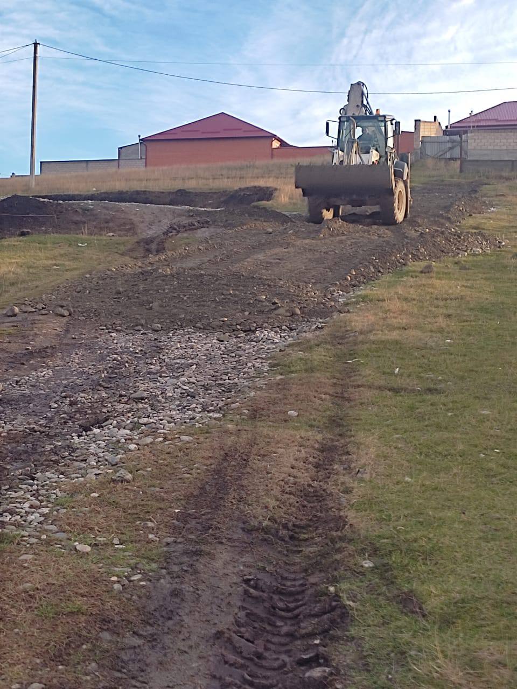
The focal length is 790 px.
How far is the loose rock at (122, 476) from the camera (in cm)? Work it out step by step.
Edge pixels: (112, 476), (132, 480)
Physical size ≈ 14.7 cm
Size in the image = √((132 - 112)² + (480 - 476)²) = 20 px
Depth = focal length × physical size / size in the image = 790 × 14.7 / 20 = 580.6 cm
